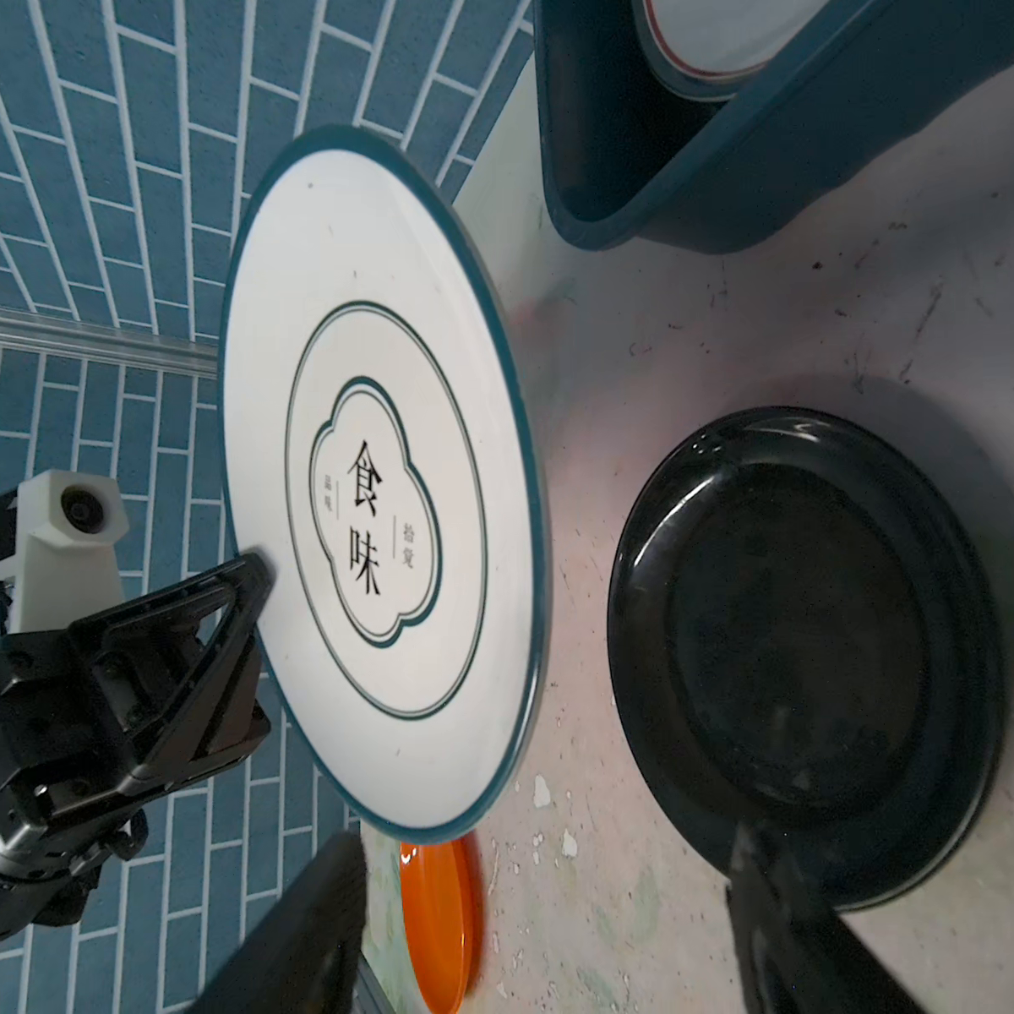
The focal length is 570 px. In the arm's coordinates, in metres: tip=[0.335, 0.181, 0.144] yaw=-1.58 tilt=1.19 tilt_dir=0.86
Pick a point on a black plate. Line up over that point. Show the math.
Black plate: pixel (807, 642)
Going straight down, the gripper lands at: (924, 774)
Gap right in the picture ~ -0.036 m
Gap up in the picture ~ 0.031 m
Picture right, in the arm's axes = (cos(yaw), sin(yaw)) = (cos(-1.58), sin(-1.58)) = (-0.009, -1.000)
Picture up, in the arm's axes = (-sin(yaw), cos(yaw)) = (1.000, -0.009)
Move = gap right * picture right + gap up * picture up = -0.036 * (-0.009, -1.000) + 0.031 * (1.000, -0.009) = (0.031, 0.036) m
Target = tip + move = (0.335, 0.181) + (0.031, 0.036) = (0.366, 0.217) m
Length of the move = sqrt(0.031**2 + 0.036**2) = 0.048 m
Lined up before moving (within 0.02 m)? 0.048 >= 0.02, so no
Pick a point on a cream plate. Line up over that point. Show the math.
Cream plate: pixel (379, 455)
Going straight down, the gripper lands at: (924, 774)
Gap right in the picture ~ -0.064 m
Gap up in the picture ~ 0.079 m
Picture right, in the arm's axes = (cos(yaw), sin(yaw)) = (cos(-1.58), sin(-1.58)) = (-0.009, -1.000)
Picture up, in the arm's axes = (-sin(yaw), cos(yaw)) = (1.000, -0.009)
Move = gap right * picture right + gap up * picture up = -0.064 * (-0.009, -1.000) + 0.079 * (1.000, -0.009) = (0.080, 0.063) m
Target = tip + move = (0.335, 0.181) + (0.080, 0.063) = (0.415, 0.244) m
Length of the move = sqrt(0.080**2 + 0.063**2) = 0.102 m
Lined up before moving (within 0.02 m)? 0.102 >= 0.02, so no
